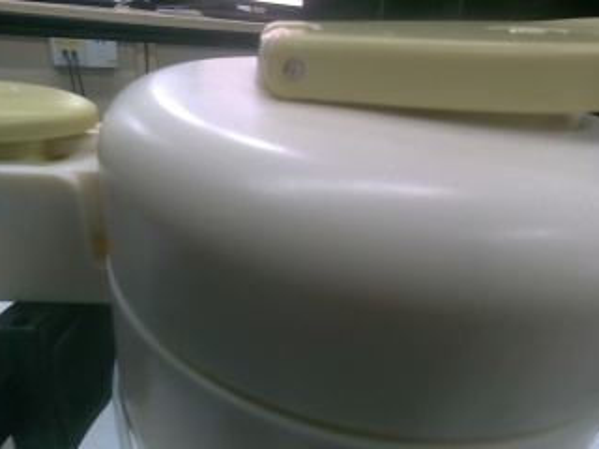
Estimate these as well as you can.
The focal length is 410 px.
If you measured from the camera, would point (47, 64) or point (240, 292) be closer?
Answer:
point (240, 292)
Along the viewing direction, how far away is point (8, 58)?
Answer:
104.8 centimetres
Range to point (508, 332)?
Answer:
4.4 centimetres
